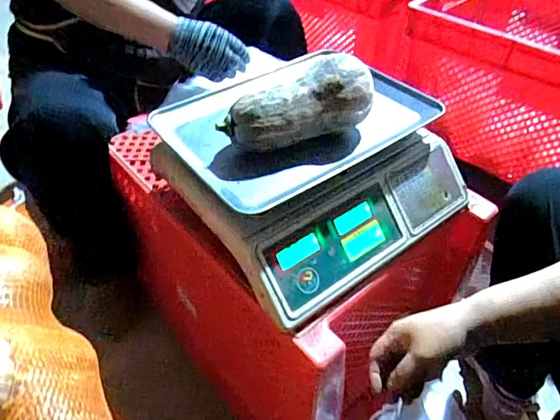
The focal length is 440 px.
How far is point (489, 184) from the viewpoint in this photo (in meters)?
0.977

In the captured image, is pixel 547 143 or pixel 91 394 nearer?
pixel 91 394

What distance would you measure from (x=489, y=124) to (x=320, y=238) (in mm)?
643

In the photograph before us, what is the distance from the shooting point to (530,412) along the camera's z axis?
27.67 inches

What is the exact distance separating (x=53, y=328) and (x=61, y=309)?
0.401 m

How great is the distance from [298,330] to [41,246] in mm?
367

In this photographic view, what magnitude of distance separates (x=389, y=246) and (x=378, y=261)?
0.081ft

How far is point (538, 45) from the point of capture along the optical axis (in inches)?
32.24

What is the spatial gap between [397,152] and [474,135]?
506 mm

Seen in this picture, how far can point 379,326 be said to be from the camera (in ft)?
2.504

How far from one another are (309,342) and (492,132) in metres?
0.710

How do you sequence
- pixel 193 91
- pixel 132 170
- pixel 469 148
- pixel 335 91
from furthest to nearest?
pixel 469 148
pixel 193 91
pixel 132 170
pixel 335 91

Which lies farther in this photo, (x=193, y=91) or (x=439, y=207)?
(x=193, y=91)

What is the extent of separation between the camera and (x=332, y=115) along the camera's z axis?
499 millimetres

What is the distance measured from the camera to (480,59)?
88.7cm

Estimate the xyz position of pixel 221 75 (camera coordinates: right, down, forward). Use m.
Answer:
(-0.105, -0.243, 0.785)

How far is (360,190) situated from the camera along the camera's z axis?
52.5cm

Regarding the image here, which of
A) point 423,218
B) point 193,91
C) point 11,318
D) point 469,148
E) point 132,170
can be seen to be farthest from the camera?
point 469,148

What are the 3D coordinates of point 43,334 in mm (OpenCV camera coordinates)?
(-234, 123, 432)

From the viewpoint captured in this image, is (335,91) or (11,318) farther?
(335,91)

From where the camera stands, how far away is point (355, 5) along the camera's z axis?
1.028 meters

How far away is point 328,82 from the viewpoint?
1.612ft

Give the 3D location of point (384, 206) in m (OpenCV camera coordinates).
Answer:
(0.129, -0.004, 0.537)
